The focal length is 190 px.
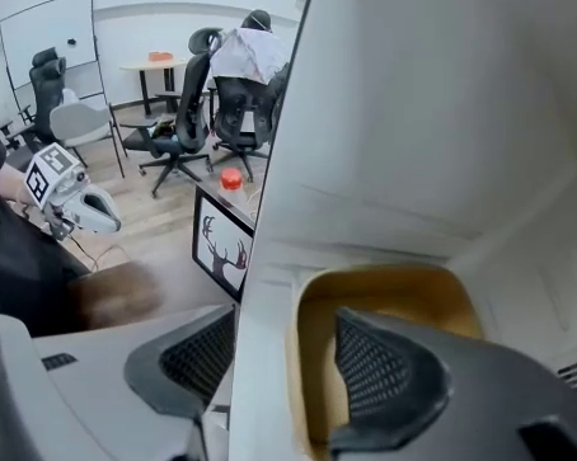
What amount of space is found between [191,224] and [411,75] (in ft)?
4.876

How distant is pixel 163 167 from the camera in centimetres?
156.7

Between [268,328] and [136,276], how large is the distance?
308 millimetres

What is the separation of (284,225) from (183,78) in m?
3.261

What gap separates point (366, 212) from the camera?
0.345ft

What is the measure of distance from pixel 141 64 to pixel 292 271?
2.888 meters

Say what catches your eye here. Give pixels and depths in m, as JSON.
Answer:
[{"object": "tan container", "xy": [394, 283], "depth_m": 0.153}]

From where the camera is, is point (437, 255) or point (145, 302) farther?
point (145, 302)

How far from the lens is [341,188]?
0.093 m

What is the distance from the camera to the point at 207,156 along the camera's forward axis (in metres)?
1.699

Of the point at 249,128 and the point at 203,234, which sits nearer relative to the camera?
the point at 203,234

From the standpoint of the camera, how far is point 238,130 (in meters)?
1.294

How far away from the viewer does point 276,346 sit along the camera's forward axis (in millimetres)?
308

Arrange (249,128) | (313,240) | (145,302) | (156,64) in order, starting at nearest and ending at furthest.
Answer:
(313,240) → (145,302) → (249,128) → (156,64)

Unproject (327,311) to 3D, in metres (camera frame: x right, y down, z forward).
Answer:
(0.031, 0.067, 0.150)

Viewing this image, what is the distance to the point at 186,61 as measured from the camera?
65.85 inches

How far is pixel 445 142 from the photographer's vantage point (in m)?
0.064

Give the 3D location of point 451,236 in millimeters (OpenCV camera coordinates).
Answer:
(126, 7, 123)
